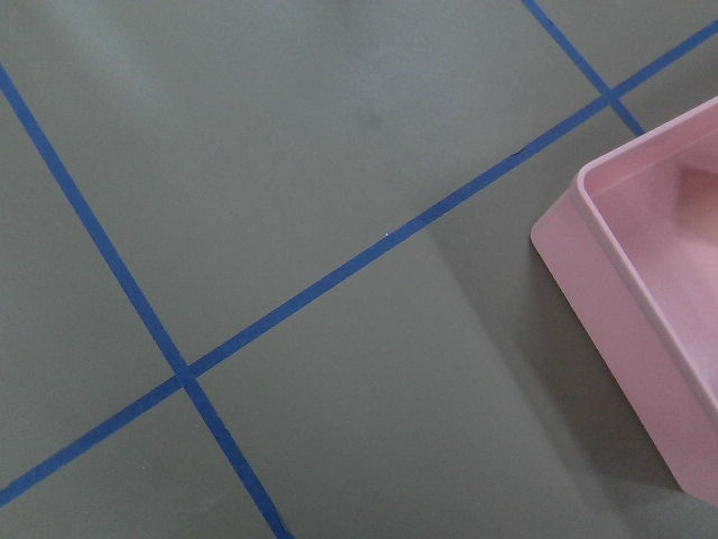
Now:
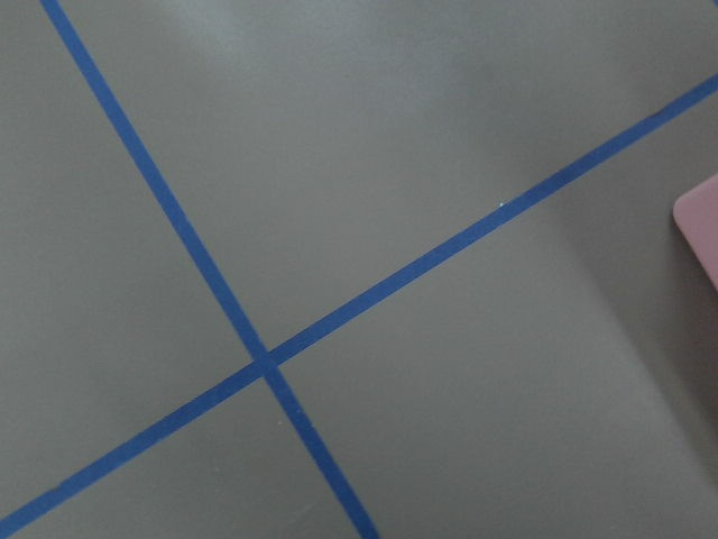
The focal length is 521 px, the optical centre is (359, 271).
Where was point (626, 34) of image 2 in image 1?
[493, 85]
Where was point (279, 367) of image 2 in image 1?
[198, 379]
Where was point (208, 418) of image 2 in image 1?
[135, 424]
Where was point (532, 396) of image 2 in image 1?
[413, 395]
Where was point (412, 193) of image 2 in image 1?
[311, 226]
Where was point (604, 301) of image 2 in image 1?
[473, 313]
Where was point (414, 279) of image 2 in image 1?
[313, 299]
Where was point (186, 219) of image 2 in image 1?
[116, 254]
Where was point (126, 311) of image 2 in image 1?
[63, 335]
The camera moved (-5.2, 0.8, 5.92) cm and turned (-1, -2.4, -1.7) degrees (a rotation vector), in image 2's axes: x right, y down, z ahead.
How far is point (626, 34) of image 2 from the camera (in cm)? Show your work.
In image 1: (493, 85)
Lens distortion: small
With the camera's turn undone = (493, 85) rotated by (1, 2.4, 1.7) degrees = (523, 77)
Disparity in x = 523 - 626 = -103 px
Pixels from centre = 523 - 359 = 164 px
Depth = (focal length · move right - pixels from centre · move ahead) / disparity = (521 · (-5.2) - 164 · 5.92) / (-103) = (-2709.2 - 970.88) / (-103) = -3680.08 / (-103) = 35.7 cm
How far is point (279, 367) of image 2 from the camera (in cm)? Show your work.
In image 1: (198, 379)
Lens distortion: small
With the camera's turn undone = (198, 379) rotated by (1, 2.4, 1.7) degrees = (219, 364)
Disparity in x = 219 - 279 = -60 px
Pixels from centre = 219 - 359 = -140 px
Depth = (focal length · move right - pixels from centre · move ahead) / disparity = (521 · (-5.2) - (-140) · 5.92) / (-60) = (-2709.2 - (-828.8)) / (-60) = -1880.4 / (-60) = 31.3 cm
